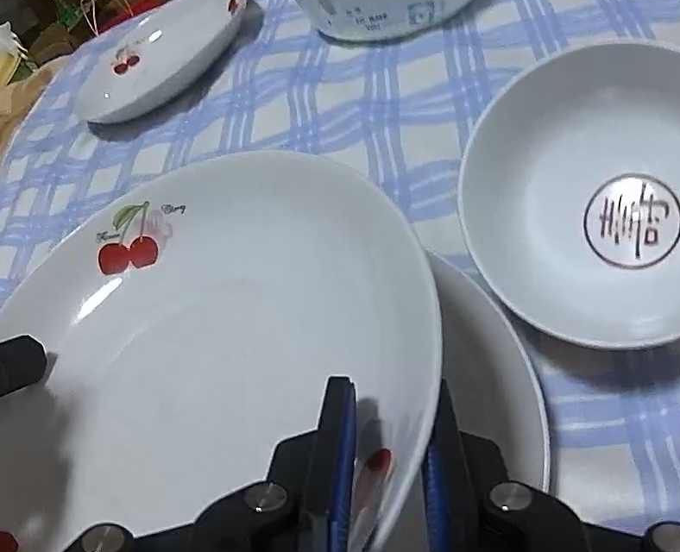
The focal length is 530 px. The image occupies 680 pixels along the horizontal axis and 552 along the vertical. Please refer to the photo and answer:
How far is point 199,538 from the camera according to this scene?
69mm

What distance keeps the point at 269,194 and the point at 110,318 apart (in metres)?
0.085

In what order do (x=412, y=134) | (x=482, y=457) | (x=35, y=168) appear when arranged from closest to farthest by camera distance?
(x=482, y=457) → (x=412, y=134) → (x=35, y=168)

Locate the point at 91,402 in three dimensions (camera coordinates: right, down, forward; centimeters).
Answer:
(-9.5, 4.8, 18.4)

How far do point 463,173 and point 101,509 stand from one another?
0.174 meters

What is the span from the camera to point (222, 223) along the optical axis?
0.642 ft

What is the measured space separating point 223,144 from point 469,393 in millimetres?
239

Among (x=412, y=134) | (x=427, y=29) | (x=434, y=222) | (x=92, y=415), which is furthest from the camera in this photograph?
(x=427, y=29)

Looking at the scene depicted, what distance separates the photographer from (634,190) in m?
0.188

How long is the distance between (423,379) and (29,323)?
172mm

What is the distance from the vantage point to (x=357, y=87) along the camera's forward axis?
29.9 cm

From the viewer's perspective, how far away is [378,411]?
5.10 inches

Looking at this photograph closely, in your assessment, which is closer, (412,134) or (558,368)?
(558,368)

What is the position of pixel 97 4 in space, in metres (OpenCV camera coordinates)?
(-0.577, -0.620, 1.032)

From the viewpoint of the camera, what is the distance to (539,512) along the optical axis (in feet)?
0.233

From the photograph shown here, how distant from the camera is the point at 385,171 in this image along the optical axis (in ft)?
0.853

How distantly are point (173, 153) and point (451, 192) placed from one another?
20.8 cm

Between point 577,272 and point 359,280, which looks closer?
point 359,280

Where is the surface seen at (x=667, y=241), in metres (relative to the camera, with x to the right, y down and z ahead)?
(0.125, -0.013, 0.176)

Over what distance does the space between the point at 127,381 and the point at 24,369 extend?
44mm

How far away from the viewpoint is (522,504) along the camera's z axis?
0.240 ft

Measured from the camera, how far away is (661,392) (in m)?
0.160

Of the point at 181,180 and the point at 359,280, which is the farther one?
the point at 181,180
